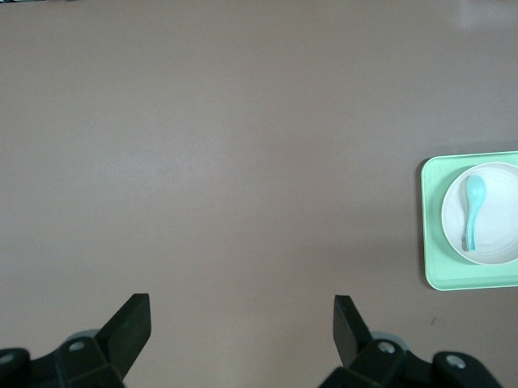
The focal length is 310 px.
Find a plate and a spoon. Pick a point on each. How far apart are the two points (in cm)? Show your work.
Plate: pixel (495, 225), depth ≈ 61.7 cm
Spoon: pixel (475, 185), depth ≈ 60.7 cm
Difference across the image ≈ 9.3 cm
Depth difference = 61.7 − 60.7 = 1.0 cm
Straight-line distance = √(difference across the image² + depth difference²) = √(9.3² + 1.0²) = 9.4 cm
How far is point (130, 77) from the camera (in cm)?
62.1
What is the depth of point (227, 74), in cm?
61.8
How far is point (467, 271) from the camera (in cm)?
62.4
